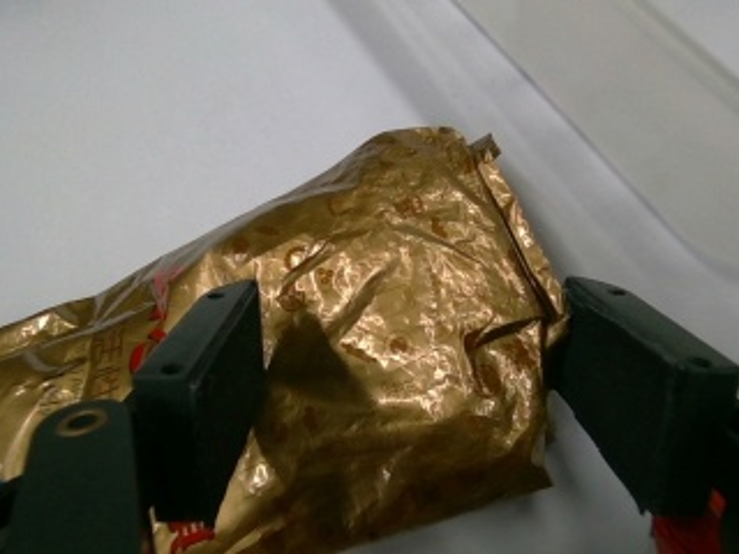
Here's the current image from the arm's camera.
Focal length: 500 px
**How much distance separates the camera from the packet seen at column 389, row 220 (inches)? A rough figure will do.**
4 in

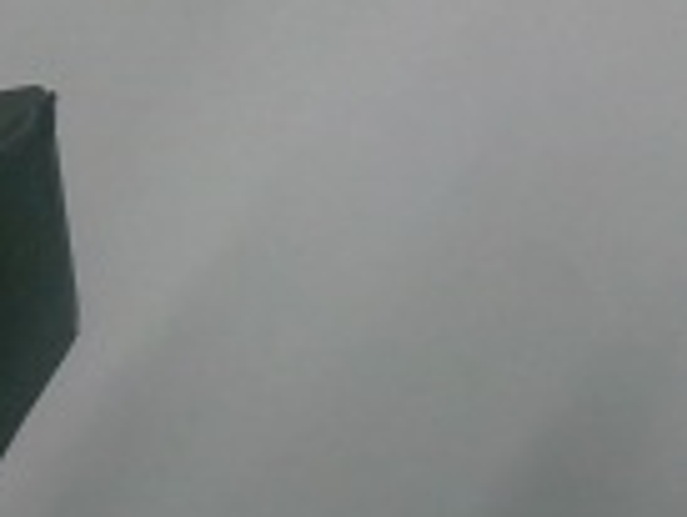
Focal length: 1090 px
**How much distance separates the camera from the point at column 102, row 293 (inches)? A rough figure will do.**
7 in

